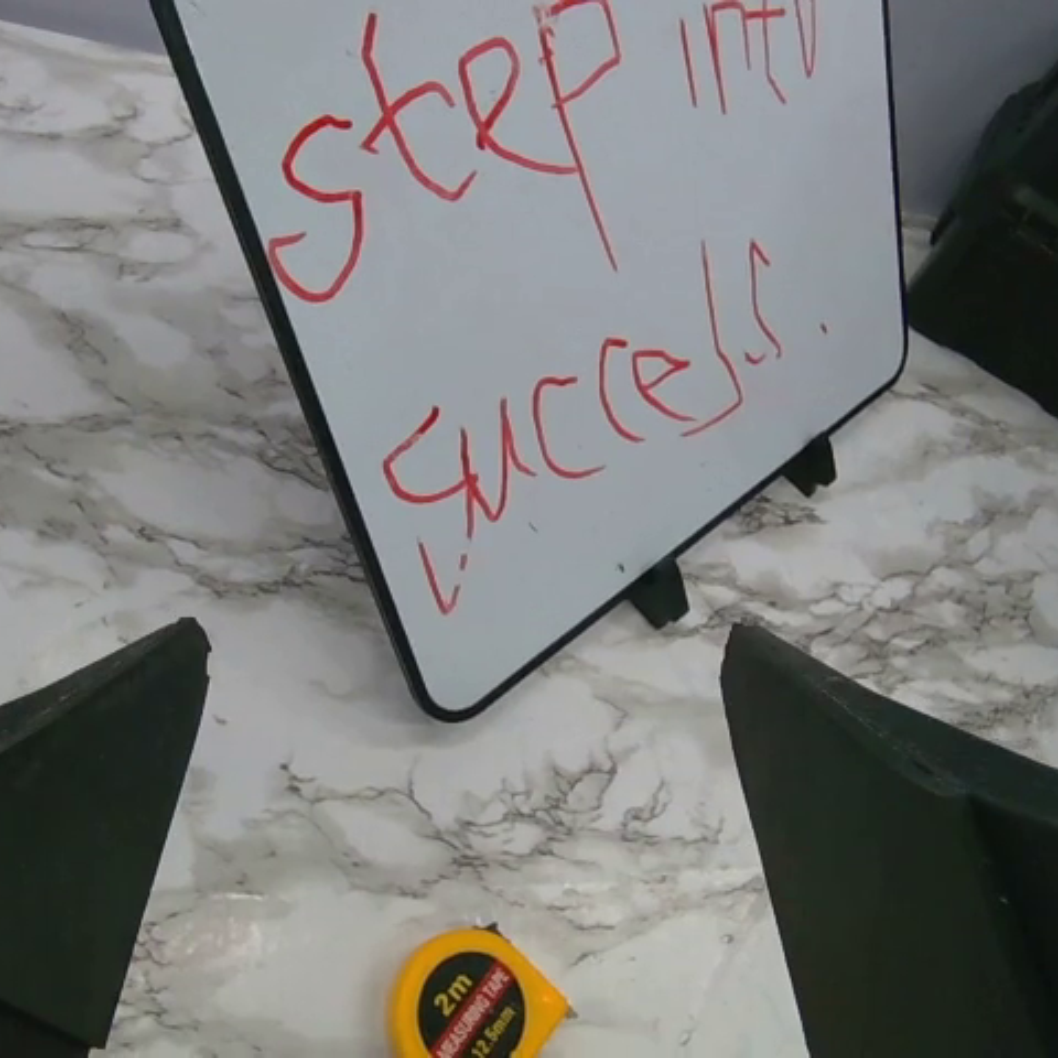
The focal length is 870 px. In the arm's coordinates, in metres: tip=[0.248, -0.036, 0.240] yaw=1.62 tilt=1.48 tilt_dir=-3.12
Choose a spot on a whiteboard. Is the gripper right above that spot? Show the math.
Whiteboard: at (574, 243)
Going straight down, the gripper lands at: (332, 910)
Gap right in the picture ~ 0.060 m
Gap up in the picture ~ 0.235 m
Picture right, in the arm's axes = (cos(yaw), sin(yaw)) = (cos(1.62), sin(1.62)) = (-0.049, 0.999)
Picture up, in the arm's axes = (-sin(yaw), cos(yaw)) = (-0.999, -0.049)
Move = gap right * picture right + gap up * picture up = 0.060 * (-0.049, 0.999) + 0.235 * (-0.999, -0.049) = (-0.238, 0.048) m
New position = tip + move = (0.248, -0.036) + (-0.238, 0.048) = (0.010, 0.012) m
Distance to move = sqrt((-0.238)**2 + 0.048**2) = 0.243 m
Lined up (within 0.02 m)? 0.243 >= 0.02, so no
